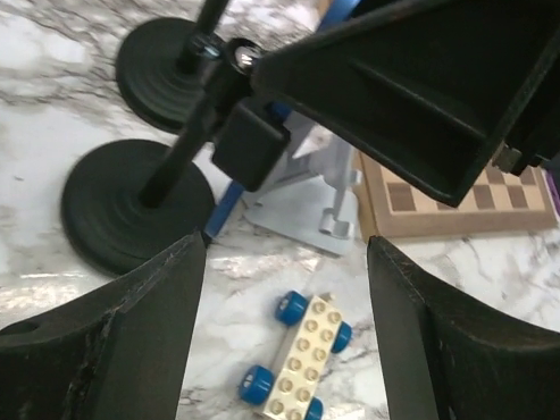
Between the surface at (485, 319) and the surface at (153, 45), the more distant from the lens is the surface at (153, 45).
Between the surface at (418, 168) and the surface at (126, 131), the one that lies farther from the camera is the surface at (126, 131).
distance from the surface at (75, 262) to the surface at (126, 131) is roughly 0.111 m
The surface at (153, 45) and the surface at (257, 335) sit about 0.255 m from each other.
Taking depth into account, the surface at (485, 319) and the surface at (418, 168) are 0.066 m apart.
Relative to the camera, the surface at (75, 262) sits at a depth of 0.319 m.
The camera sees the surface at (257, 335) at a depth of 0.359 m.
